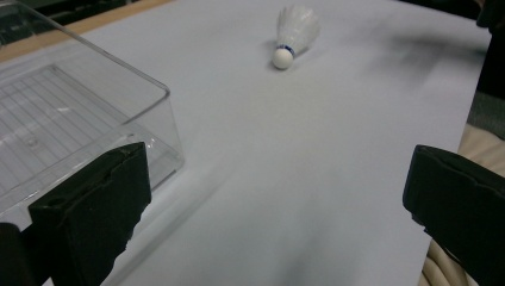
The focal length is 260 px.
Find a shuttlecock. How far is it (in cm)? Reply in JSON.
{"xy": [294, 32], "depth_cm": 33.1}
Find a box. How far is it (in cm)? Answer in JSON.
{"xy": [72, 119], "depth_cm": 26.4}
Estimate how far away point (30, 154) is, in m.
0.232
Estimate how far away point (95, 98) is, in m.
0.287
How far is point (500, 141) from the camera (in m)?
0.338
